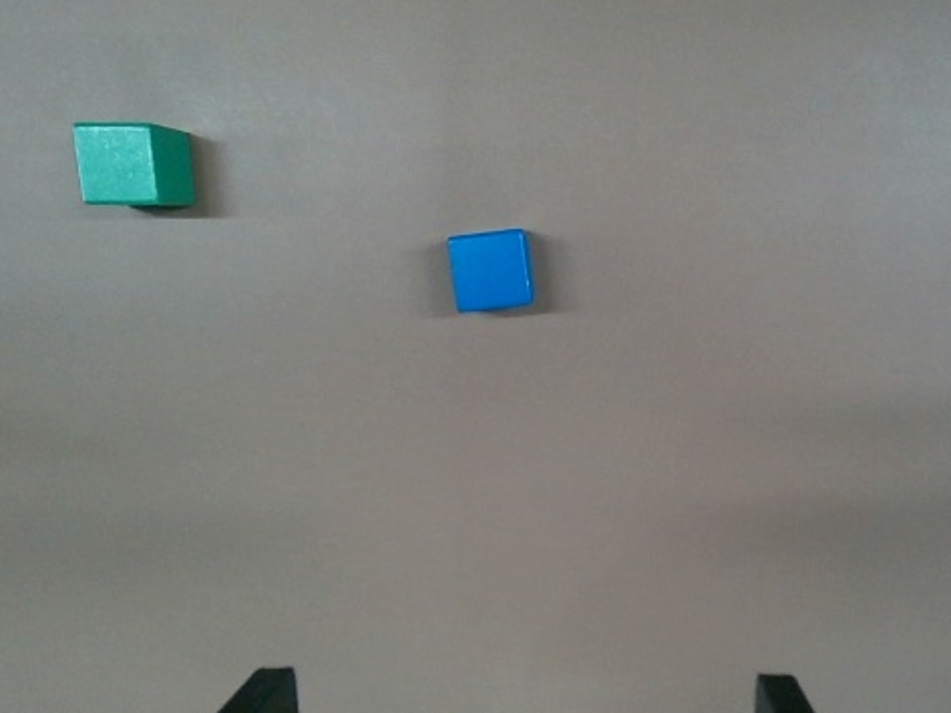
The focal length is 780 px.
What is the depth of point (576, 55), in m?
0.524
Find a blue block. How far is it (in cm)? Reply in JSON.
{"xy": [489, 260], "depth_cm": 50.5}
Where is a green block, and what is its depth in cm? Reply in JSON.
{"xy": [131, 163], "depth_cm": 48.6}
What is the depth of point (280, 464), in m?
0.581
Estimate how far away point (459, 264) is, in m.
0.506
